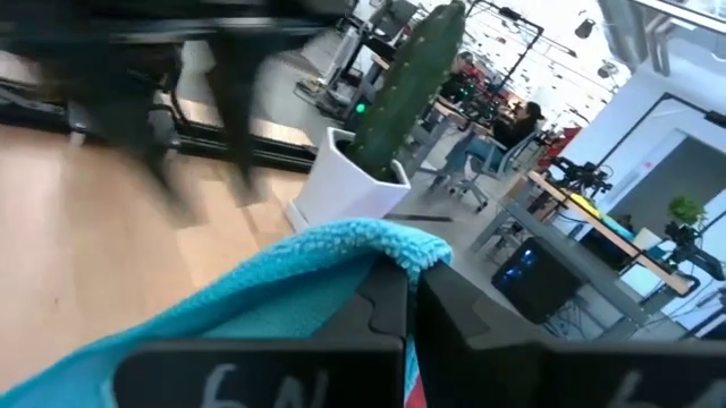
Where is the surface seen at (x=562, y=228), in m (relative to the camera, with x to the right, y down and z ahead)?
(1.884, 0.232, 3.513)

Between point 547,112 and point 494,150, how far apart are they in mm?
1198

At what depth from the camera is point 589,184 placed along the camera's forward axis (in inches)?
131.20

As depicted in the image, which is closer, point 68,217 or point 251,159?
point 251,159

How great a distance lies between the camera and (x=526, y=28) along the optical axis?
4.38 meters

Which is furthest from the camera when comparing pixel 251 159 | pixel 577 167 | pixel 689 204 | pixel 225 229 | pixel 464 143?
pixel 464 143

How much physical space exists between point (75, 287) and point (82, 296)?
0.036 feet

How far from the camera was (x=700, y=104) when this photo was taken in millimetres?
3835

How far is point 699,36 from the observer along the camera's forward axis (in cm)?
385.6

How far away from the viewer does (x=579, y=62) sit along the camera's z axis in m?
4.34

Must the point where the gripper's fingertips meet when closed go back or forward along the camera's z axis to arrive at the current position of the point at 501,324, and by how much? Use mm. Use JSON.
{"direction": "back", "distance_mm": 47}

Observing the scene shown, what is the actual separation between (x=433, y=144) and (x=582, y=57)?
8.064 feet

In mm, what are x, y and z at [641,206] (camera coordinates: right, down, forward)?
(3018, 30, 3991)

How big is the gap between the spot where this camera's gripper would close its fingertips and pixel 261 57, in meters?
0.13

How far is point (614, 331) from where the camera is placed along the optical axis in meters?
2.92

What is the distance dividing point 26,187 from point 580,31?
17.200 feet

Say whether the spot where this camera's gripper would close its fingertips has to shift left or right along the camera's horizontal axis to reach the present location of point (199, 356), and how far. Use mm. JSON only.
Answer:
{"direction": "left", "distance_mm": 26}

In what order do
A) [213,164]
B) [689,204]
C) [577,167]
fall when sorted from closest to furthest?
[213,164], [689,204], [577,167]

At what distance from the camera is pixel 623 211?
4.08 m

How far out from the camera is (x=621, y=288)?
2858 mm

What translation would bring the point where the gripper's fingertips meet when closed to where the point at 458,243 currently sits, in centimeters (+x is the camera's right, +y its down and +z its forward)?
(84.8, 34.0, 328.0)

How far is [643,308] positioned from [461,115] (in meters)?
2.08

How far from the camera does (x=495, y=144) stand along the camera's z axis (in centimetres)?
395.2

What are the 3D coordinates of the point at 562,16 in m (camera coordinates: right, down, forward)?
(2.321, -2.217, 4.308)

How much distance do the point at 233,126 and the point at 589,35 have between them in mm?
5229

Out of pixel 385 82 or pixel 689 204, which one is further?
pixel 689 204

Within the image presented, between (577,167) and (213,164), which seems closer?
(213,164)
